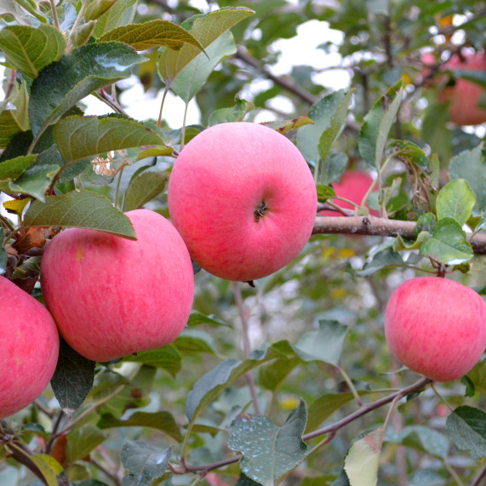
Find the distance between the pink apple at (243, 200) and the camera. Roughly 0.439 meters
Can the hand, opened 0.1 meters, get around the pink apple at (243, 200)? Yes
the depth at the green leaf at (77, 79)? Roughly 0.393 meters
